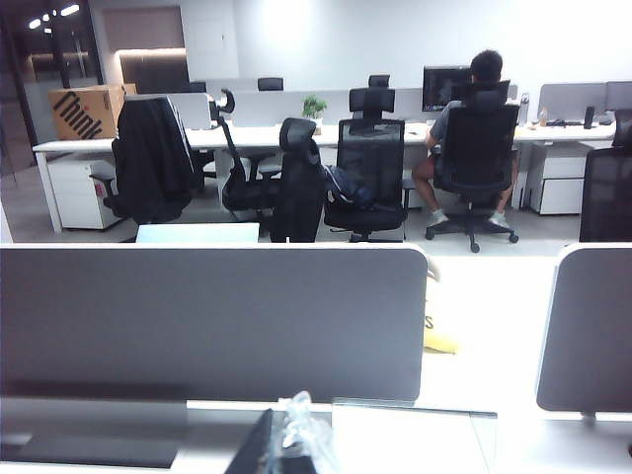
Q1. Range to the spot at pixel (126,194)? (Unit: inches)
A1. 122 inches

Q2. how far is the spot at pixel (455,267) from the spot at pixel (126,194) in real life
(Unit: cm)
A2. 247 centimetres

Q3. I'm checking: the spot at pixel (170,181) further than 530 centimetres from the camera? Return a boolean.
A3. False

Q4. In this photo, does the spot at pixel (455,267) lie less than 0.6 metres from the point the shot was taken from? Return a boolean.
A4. False

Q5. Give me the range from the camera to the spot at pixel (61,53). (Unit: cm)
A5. 468 centimetres

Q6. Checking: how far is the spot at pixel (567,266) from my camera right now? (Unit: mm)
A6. 691 millimetres

